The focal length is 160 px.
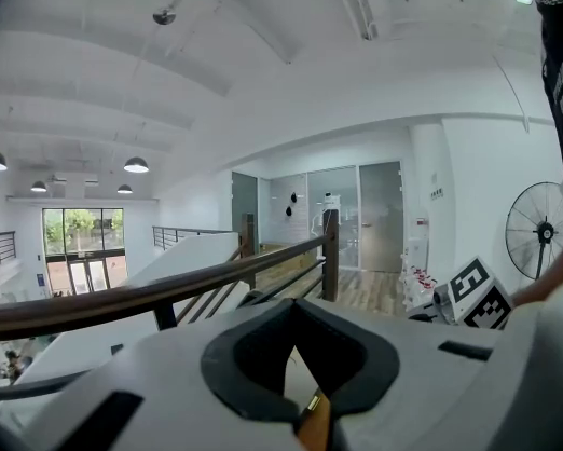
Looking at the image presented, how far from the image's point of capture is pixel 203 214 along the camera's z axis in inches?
152.97

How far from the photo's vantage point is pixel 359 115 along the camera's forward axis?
1479 mm

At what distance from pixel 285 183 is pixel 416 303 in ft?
13.334

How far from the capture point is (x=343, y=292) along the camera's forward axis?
257.4cm

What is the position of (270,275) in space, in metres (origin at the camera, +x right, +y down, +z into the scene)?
(-0.254, 1.108, 3.533)

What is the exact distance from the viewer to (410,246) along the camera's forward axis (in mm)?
2173

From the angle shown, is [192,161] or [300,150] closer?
[192,161]

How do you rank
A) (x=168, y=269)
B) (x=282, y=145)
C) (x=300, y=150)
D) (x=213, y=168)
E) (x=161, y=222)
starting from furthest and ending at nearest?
(x=161, y=222)
(x=300, y=150)
(x=213, y=168)
(x=282, y=145)
(x=168, y=269)

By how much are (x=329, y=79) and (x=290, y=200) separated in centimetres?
316.0

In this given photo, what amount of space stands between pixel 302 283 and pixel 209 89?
13.942 ft

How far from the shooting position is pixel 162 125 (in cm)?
339.9

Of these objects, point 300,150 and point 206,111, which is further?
point 300,150

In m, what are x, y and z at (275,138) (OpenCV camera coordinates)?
(-0.094, -1.227, 2.140)

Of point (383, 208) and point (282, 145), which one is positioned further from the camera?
point (383, 208)

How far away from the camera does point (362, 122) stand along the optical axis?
1467mm

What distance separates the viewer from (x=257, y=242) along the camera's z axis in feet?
14.982

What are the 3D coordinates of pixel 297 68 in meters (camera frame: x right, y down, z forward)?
(0.202, -2.360, 1.863)

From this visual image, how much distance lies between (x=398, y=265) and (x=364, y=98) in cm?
331.8

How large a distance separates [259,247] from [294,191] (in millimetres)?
1870

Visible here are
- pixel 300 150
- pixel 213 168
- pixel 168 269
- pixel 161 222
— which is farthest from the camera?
pixel 161 222

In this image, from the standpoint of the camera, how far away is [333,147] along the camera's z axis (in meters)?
3.702

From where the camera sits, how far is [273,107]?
2148 millimetres

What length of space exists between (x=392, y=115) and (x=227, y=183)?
3432 millimetres
